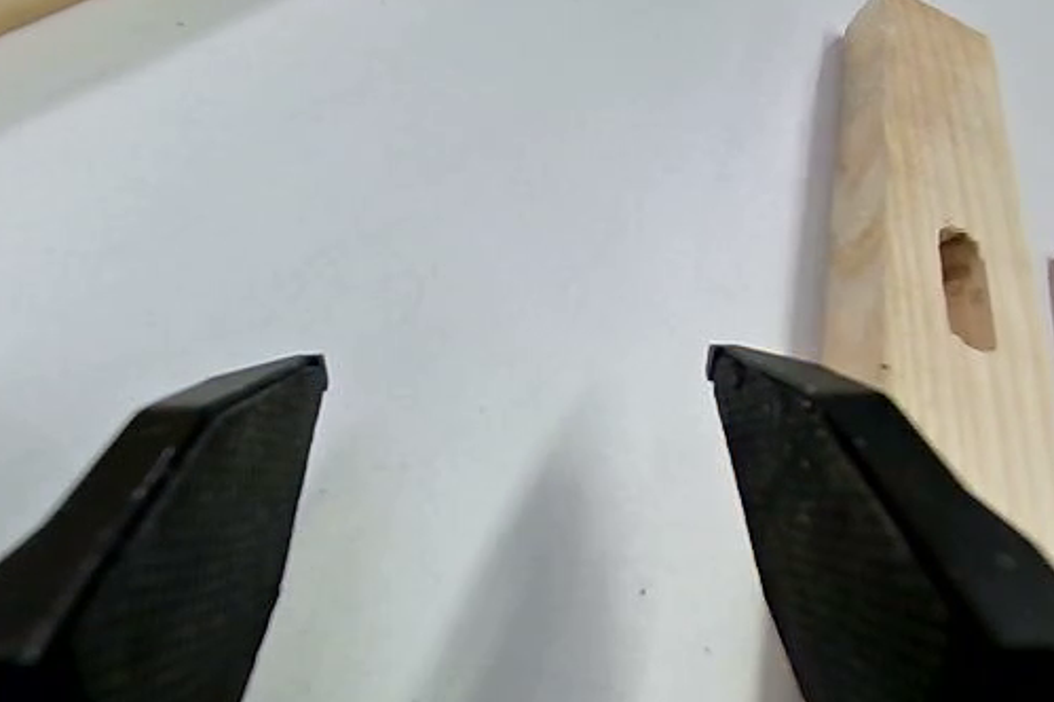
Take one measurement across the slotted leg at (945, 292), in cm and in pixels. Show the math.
Physical span ≈ 5.7 cm
Edge pixels: (822, 311), (1041, 279)
Span in pixels = √((1041 - 822)² + (311 - 279)²) = 221 px
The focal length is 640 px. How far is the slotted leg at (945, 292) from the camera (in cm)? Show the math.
Depth = focal length · physical span / span in pixels = 640 · 5.7 / 221 = 16.5 cm
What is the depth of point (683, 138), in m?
0.187
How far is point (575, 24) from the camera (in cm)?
19.8
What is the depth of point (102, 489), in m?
0.061
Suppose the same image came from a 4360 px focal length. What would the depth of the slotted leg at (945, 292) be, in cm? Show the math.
Depth = focal length · physical span / span in pixels = 4360 · 5.7 / 221 = 112.5 cm
